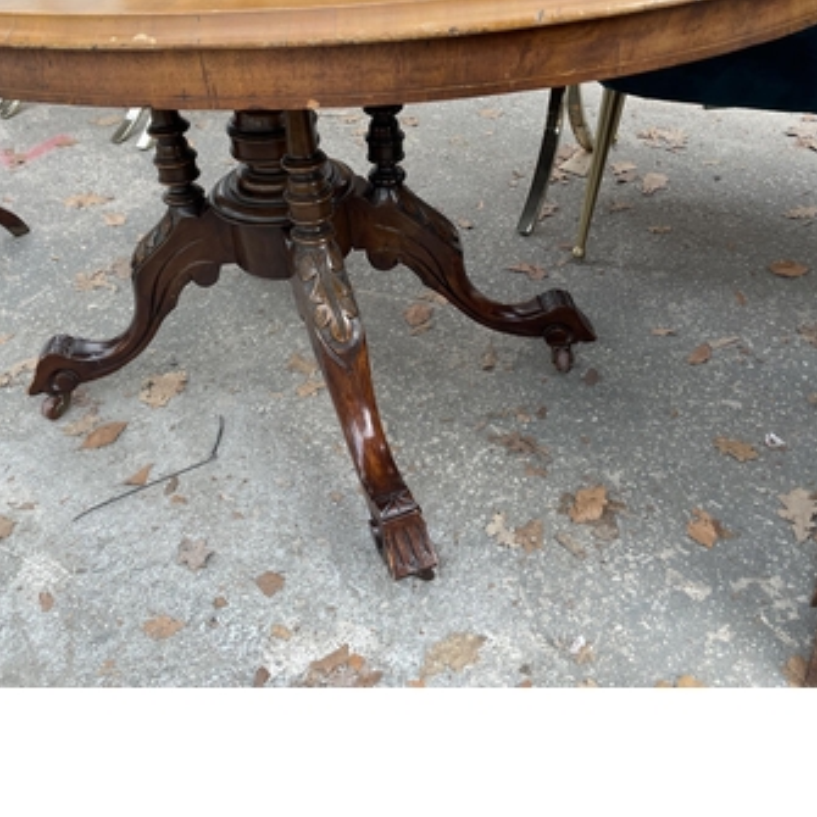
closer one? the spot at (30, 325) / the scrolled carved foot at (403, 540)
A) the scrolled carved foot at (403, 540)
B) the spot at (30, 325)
A)
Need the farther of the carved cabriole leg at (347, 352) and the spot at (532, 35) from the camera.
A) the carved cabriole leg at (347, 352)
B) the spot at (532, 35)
A)
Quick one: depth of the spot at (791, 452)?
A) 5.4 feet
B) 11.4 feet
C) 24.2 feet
A)
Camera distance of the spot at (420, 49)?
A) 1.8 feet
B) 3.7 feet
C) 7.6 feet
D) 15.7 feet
B)
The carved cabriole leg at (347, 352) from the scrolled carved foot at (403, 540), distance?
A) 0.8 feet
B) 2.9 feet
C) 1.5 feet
A)
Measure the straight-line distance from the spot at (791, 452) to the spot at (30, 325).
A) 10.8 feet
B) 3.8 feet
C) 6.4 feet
B)
